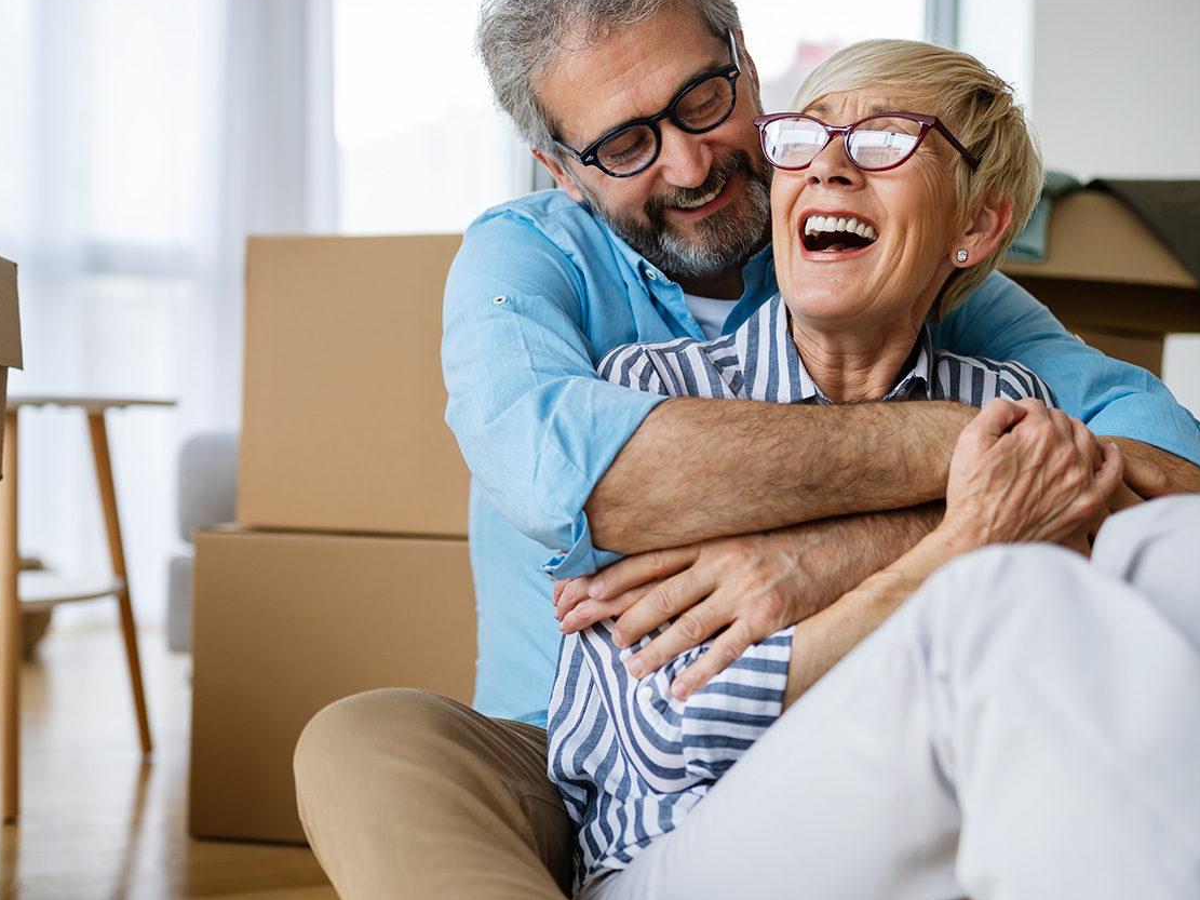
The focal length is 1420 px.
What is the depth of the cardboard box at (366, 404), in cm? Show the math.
Endpoints: (353, 236), (353, 531)
Physical size ≈ 37.0 cm
Size in the image = 531 - 236 = 295 px
Distance = focal length × physical size / size in the image = 1420 × 37.0 / 295 = 178.1 cm
